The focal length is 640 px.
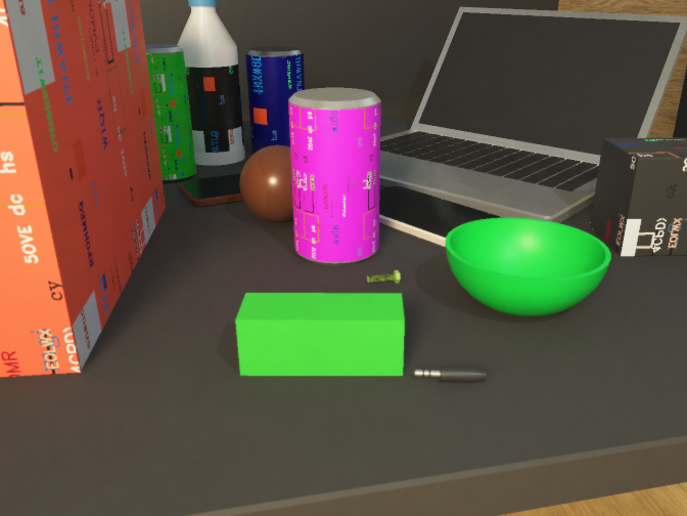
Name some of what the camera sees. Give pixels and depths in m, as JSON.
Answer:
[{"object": "plug", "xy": [455, 374], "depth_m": 0.336}, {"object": "bolt", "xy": [384, 277], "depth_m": 0.450}, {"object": "bottle", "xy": [213, 86], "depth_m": 0.704}]

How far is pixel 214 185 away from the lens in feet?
2.10

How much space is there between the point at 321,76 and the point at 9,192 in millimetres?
775

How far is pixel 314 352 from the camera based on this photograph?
0.34 meters

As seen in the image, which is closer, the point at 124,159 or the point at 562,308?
the point at 562,308

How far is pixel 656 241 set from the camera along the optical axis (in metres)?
0.49

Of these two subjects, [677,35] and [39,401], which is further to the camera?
[677,35]

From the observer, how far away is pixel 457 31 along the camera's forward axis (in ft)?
2.81

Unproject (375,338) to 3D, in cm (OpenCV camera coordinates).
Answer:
(1.7, 4.3, 33.8)

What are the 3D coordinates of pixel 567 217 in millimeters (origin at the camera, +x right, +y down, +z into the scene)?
(202, -36, 565)

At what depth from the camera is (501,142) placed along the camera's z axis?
0.77m

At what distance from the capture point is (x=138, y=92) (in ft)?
1.69

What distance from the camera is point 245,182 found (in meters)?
0.54

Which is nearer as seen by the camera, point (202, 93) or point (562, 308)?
point (562, 308)

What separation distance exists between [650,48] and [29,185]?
25.84 inches

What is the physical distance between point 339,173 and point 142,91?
0.20 m

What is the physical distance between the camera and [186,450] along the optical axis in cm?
29.6

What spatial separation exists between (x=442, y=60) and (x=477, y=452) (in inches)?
26.58
